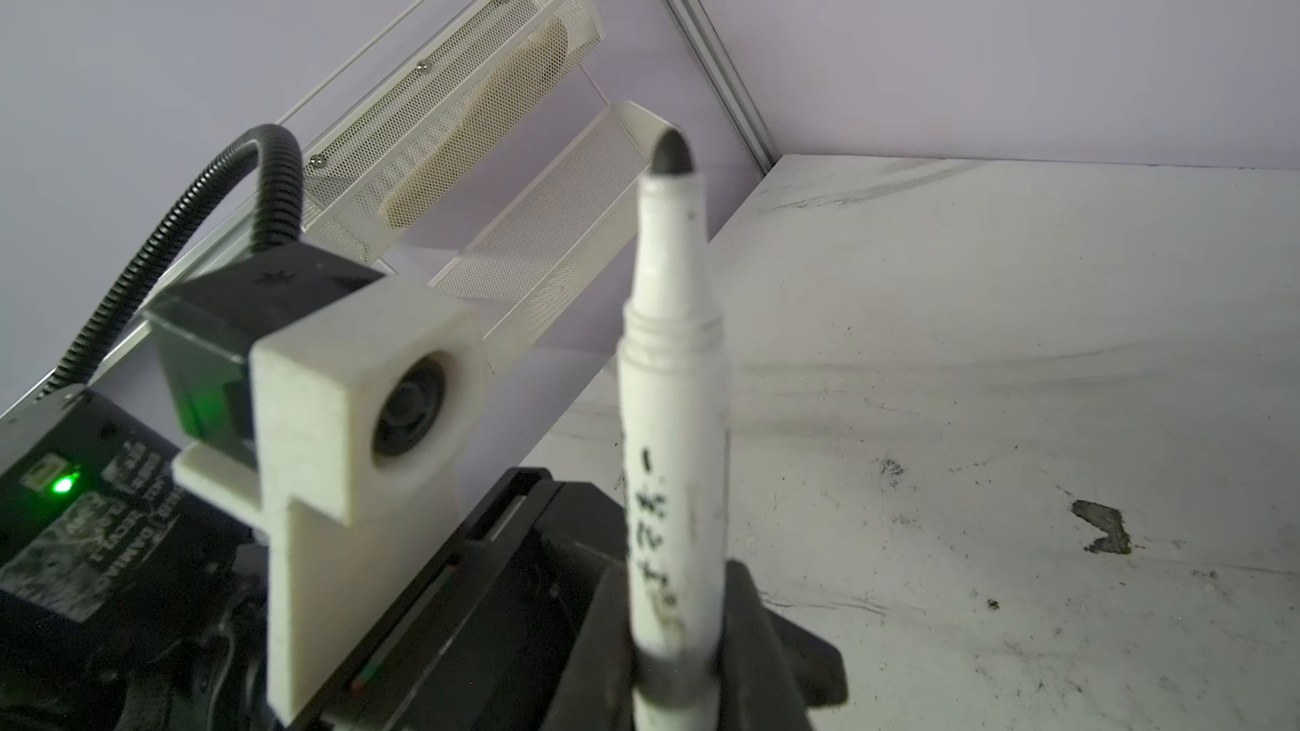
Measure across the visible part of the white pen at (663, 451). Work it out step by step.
Actual span ≈ 1.2 cm
Opposite edges: (623, 453), (728, 449)
Span in pixels = sqrt((728 - 623)^2 + (453 - 449)^2) = 105 px
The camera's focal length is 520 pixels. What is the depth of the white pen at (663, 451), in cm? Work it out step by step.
Distance = focal length * actual span / span in pixels = 520 * 1.2 / 105 = 5.9 cm
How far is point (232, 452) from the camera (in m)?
0.087
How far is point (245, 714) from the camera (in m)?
0.134
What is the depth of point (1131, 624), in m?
0.261
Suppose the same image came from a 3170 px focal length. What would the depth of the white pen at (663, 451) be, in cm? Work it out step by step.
Distance = focal length * actual span / span in pixels = 3170 * 1.2 / 105 = 36.2 cm
